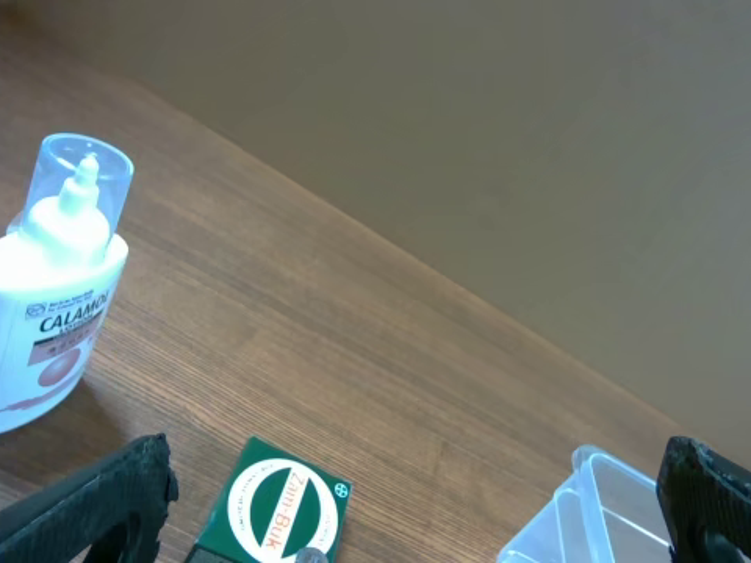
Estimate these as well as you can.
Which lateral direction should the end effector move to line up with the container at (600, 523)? Right
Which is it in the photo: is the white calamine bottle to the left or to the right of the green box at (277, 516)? Left
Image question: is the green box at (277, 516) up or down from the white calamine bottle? Down
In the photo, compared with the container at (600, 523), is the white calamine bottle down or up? Up
